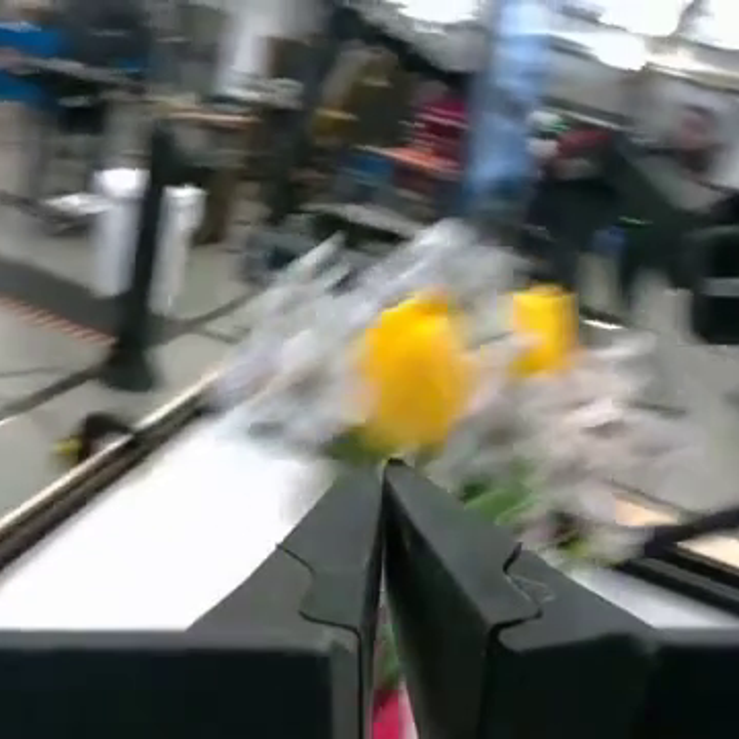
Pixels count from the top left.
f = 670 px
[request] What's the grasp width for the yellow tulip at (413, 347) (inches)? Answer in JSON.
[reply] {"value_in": 1.4}
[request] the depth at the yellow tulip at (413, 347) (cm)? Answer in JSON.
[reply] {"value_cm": 20.1}
